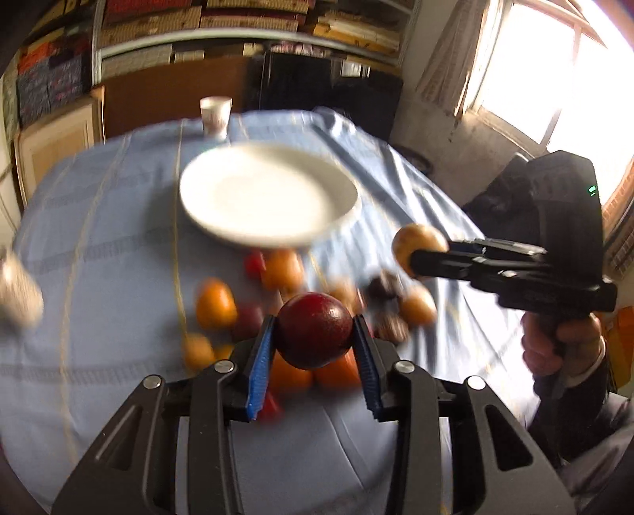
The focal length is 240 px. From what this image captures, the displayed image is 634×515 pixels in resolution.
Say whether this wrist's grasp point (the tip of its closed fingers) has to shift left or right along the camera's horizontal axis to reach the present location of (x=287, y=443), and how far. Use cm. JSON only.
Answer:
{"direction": "left", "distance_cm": 2.0}

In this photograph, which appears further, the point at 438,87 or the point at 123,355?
the point at 438,87

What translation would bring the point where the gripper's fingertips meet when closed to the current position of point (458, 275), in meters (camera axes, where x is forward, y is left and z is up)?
(0.011, -0.096, 0.026)

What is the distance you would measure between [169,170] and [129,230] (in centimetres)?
15.9

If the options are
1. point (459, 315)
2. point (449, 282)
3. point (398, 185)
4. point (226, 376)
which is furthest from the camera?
point (398, 185)

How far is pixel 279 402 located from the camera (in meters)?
0.17

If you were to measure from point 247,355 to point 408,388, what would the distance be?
0.192 ft

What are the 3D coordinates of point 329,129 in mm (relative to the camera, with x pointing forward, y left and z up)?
(584, -42, 352)

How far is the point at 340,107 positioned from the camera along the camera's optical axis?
1.26 m

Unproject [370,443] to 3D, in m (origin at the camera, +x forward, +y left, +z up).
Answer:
(0.155, -0.047, -0.150)

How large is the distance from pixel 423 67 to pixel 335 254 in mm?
1676

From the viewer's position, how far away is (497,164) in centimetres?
103.0

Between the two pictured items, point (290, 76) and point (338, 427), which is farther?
point (290, 76)

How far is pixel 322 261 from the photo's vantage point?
0.29m

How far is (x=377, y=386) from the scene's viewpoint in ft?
0.23

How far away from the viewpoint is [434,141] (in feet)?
4.44

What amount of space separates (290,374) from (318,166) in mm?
344

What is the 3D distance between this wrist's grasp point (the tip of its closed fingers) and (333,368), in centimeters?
6.3

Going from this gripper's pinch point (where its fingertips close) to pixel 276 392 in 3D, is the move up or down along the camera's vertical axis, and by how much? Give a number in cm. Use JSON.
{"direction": "down", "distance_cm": 7.3}

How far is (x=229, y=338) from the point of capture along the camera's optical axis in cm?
20.6

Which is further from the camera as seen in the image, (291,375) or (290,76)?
(290,76)

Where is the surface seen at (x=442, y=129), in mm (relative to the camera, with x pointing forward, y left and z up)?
(1262, -839, 861)

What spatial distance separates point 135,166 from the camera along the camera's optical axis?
0.35 m

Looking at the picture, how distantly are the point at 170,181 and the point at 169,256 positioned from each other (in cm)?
17.0

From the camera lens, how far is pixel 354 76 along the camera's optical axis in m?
1.13

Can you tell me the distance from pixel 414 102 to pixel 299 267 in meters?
1.72

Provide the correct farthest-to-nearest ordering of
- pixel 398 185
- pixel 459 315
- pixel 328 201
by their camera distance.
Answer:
pixel 398 185 > pixel 328 201 > pixel 459 315
